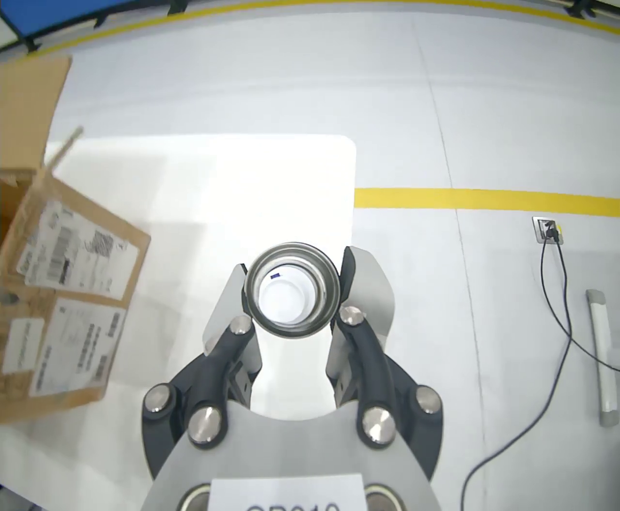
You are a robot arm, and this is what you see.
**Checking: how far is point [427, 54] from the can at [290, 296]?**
Roughly 74.6 inches

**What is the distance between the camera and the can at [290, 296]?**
Roughly 3.9 inches

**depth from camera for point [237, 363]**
Roughly 3.2 inches

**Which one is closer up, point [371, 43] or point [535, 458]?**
Point [535, 458]

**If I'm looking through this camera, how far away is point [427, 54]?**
Roughly 51.3 inches

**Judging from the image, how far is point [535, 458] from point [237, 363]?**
Roughly 44.8 inches

